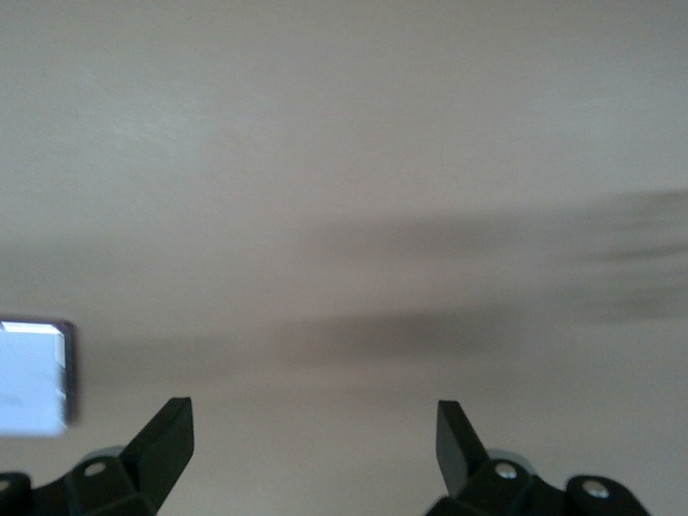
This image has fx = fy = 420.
- Robot self-check: advance 0.07m in gripper direction; still short of the phone at (36, 377)? Reply YES or NO.
- YES
- Could you work out how far sideways the hand has to go to line up with the phone at (36, 377)?
- 0.224m left
